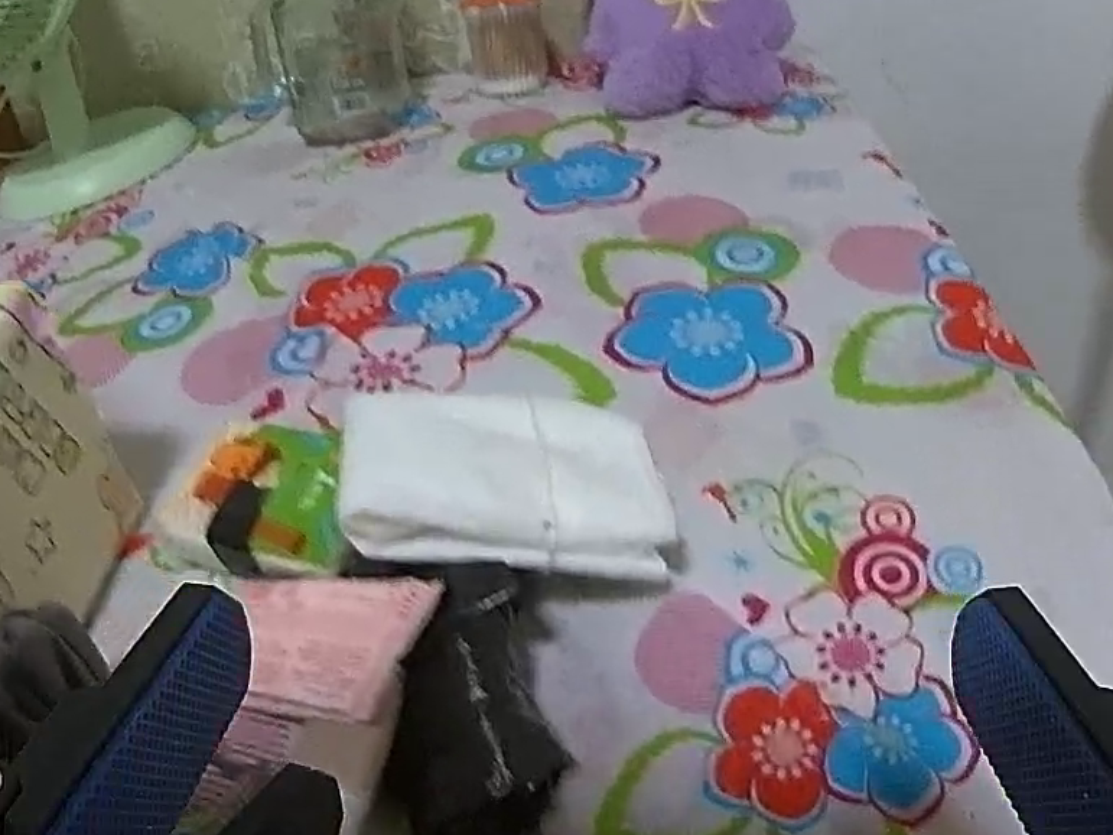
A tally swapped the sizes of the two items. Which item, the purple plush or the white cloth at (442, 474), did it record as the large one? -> the white cloth
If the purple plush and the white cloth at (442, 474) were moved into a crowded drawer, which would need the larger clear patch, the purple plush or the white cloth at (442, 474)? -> the purple plush
